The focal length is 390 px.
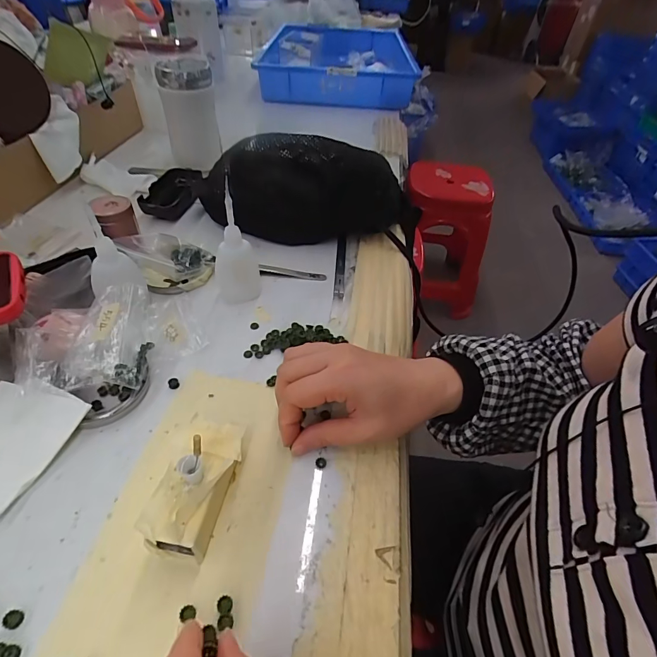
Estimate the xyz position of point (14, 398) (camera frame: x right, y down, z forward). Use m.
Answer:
(-0.235, 0.052, 0.291)

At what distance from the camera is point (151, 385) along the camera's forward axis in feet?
1.080

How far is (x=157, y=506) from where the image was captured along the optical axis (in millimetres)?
230

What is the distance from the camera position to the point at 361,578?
0.798 feet

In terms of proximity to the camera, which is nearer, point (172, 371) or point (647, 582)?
point (647, 582)

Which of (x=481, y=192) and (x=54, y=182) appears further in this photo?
(x=481, y=192)

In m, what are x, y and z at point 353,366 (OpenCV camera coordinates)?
(0.017, 0.027, 0.270)

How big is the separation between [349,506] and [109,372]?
0.217 metres

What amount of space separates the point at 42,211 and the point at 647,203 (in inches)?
107.55

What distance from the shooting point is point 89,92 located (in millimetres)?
599

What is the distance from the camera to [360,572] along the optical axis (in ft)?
0.806

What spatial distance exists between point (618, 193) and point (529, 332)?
4.140 feet

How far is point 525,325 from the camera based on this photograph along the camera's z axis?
1.750 metres

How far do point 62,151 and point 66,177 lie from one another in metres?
0.037

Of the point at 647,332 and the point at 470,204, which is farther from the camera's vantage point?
the point at 470,204

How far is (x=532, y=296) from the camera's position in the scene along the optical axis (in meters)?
1.743

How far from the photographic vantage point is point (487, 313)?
1738mm

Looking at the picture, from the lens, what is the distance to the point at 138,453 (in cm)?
29.2

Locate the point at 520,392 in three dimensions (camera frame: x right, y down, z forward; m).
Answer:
(0.163, 0.054, 0.329)

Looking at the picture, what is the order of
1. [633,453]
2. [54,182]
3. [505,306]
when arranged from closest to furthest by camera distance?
1. [633,453]
2. [54,182]
3. [505,306]

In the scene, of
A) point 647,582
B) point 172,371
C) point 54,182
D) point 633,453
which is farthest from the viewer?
point 54,182

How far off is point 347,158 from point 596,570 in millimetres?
409

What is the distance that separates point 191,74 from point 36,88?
189 millimetres
